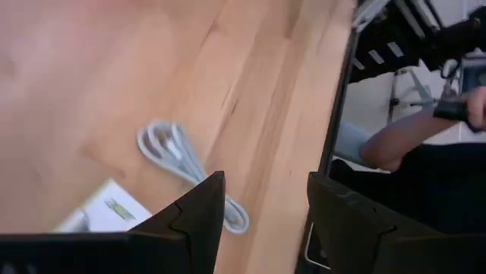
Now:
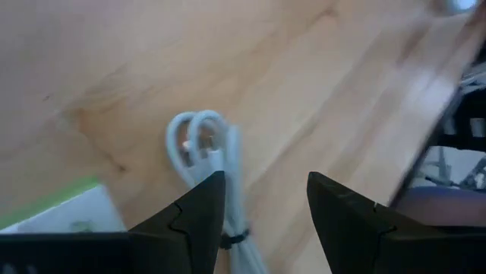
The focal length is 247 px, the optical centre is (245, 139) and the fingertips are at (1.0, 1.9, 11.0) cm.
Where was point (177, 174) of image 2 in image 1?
[155, 164]
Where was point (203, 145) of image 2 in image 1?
[162, 144]
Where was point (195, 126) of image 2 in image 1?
[152, 132]
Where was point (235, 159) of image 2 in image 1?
[182, 146]
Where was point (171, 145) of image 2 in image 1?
[144, 149]
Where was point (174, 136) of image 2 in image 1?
[142, 142]
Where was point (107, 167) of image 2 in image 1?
[113, 173]
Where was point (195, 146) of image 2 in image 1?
[158, 146]
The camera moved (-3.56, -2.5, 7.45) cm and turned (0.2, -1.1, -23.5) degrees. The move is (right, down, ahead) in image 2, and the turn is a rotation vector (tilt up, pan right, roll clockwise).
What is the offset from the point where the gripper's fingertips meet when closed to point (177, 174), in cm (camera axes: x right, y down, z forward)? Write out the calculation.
In image 1: (155, 164)
Lens distortion: small
With the camera's turn undone = (155, 164) rotated by (-0.2, 1.1, 23.5) degrees = (158, 128)
Parallax in y = 128 - 174 = -46 px
Pixels from centre = 128 - 139 = -11 px
Depth = (focal length × move down - pixels from centre × move ahead) / parallax = (247 × (-2.5) - (-11) × 7.45) / (-46) = (-617.5 - (-81.95)) / (-46) = -535.55 / (-46) = 11.6 cm
Right of the camera = (x - centre x) × depth / focal length = (177 - 245) × 11.6 / 247 = -3.2 cm
Down from the camera = (y - centre y) × depth / focal length = (174 - 139) × 11.6 / 247 = 1.6 cm
From the fingertips = (right, down, depth) - fingertips = (-3.2, 1.6, 11.6) - (1.0, 1.9, 11.0) = (-4.2, -0.3, 0.6) cm
Between the fingers? maybe
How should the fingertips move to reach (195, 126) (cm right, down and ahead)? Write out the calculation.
In image 1: (152, 132)
Lens distortion: small
With the camera's turn undone = (152, 132) rotated by (-0.2, 1.1, 23.5) degrees = (168, 98)
Parallax in y = 98 - 126 = -28 px
Pixels from centre = 98 - 139 = -41 px
Depth = (focal length × move down - pixels from centre × move ahead) / parallax = (247 × (-2.5) - (-41) × 7.45) / (-28) = (-617.5 - (-305.45)) / (-28) = -312.05 / (-28) = 11.1 cm
Right of the camera = (x - centre x) × depth / focal length = (195 - 245) × 11.1 / 247 = -2.2 cm
Down from the camera = (y - centre y) × depth / focal length = (126 - 139) × 11.1 / 247 = -0.6 cm
From the fingertips = (right, down, depth) - fingertips = (-2.2, -0.6, 11.1) - (1.0, 1.9, 11.0) = (-3.2, -2.5, 0.1) cm
Between the fingers? no
